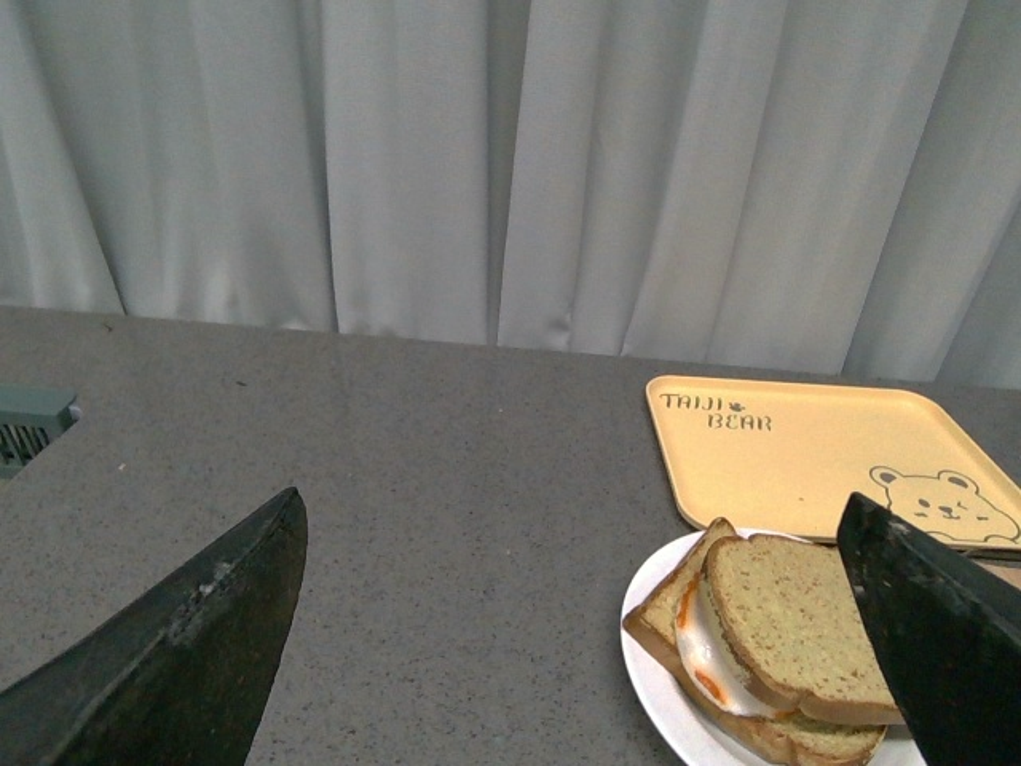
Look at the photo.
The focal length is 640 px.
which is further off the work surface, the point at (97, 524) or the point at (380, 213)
The point at (380, 213).

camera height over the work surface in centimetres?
34.6 centimetres.

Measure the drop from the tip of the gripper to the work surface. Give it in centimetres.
27.7 centimetres.

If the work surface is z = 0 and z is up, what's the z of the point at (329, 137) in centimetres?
22.0 centimetres.

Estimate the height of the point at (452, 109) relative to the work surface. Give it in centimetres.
25.3 centimetres.

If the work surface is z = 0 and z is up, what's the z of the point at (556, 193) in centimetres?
18.4 centimetres.

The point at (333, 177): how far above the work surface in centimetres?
18.1 centimetres.

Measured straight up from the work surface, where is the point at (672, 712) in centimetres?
2.0 centimetres.

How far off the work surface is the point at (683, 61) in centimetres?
30.6 centimetres.

